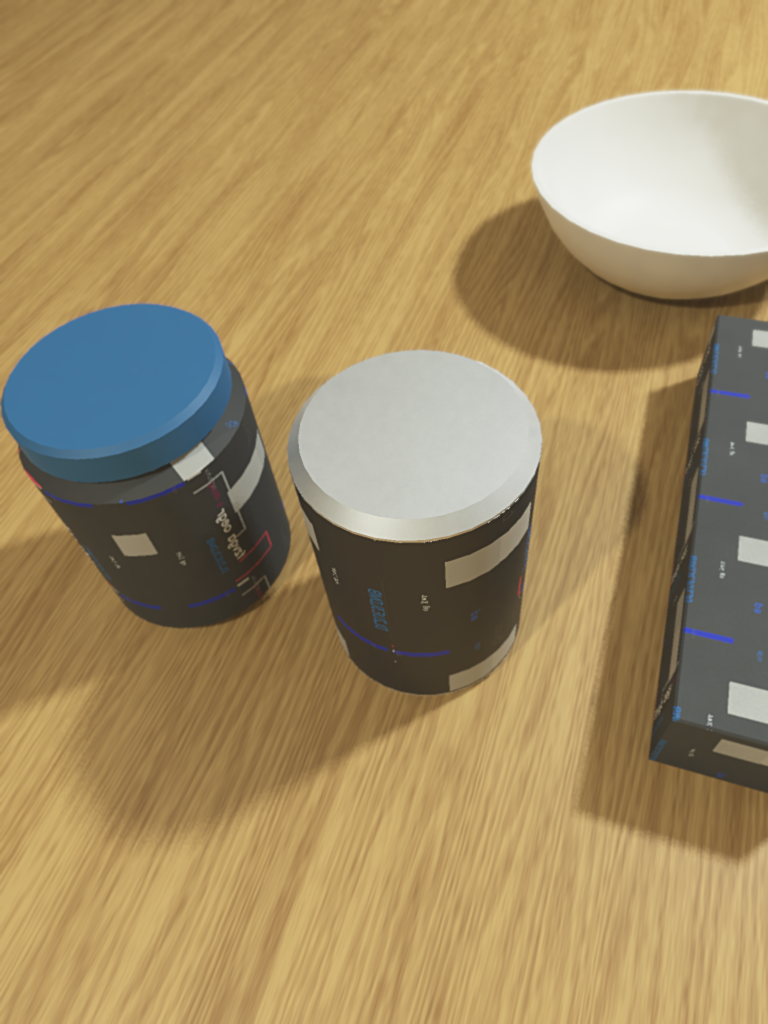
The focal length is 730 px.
range the jar at (152, 461) to the can at (420, 513):
89 mm
nearer item, the can at (420, 513) vs the bowl at (662, 191):
the can
front-most of point (254, 206), point (427, 924):
point (427, 924)
depth of point (443, 496):
193 mm
range to the jar at (152, 461):
224 mm
point (10, 409) range from camera:
230 mm
